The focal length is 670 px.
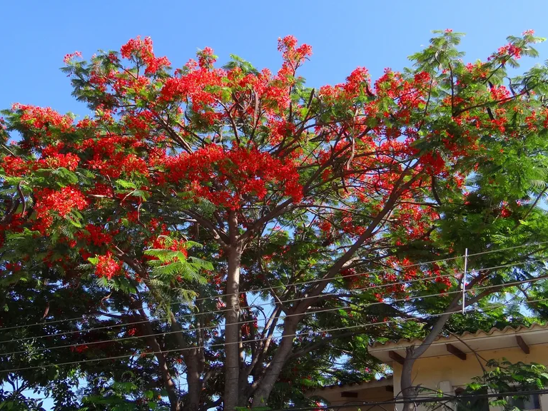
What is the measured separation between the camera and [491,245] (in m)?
9.37

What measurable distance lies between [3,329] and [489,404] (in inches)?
309

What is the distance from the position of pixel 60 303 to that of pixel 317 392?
516 cm

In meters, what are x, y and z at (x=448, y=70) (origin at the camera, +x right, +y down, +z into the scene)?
(2.74, -2.12, 10.49)

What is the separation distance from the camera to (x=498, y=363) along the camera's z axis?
9499 mm

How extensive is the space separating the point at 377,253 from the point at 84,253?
532 cm

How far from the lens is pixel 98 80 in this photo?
1206 cm

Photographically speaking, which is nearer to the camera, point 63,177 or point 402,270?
point 63,177

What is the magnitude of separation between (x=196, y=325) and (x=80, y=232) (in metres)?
3.11

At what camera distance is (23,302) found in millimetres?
11784

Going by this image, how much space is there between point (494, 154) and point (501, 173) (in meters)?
0.41

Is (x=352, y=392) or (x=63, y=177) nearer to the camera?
(x=63, y=177)

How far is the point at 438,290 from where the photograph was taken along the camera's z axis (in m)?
10.8

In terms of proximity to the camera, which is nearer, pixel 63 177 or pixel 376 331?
pixel 63 177

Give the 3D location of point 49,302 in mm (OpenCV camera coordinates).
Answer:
(-3925, 1691, 11611)

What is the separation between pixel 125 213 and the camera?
32.8ft

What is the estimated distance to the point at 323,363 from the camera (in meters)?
12.9

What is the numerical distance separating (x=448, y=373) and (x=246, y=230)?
403cm

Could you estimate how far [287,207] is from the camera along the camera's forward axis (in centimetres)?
1147

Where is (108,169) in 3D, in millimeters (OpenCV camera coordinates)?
(-2585, -561, 10353)

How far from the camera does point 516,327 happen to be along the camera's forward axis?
941 centimetres
